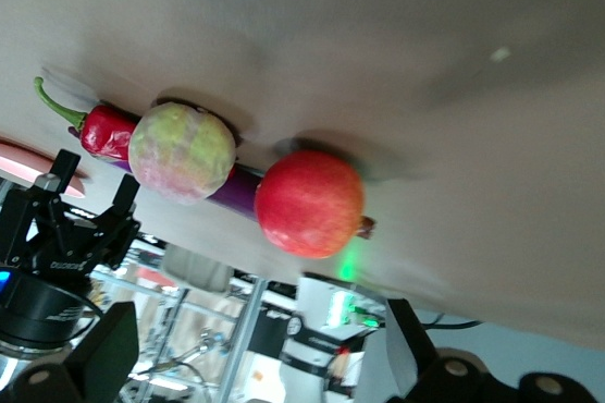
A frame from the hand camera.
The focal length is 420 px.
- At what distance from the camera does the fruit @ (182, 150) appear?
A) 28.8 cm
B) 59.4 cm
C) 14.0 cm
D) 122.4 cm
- A
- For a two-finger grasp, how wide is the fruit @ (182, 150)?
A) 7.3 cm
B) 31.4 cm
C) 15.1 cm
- A
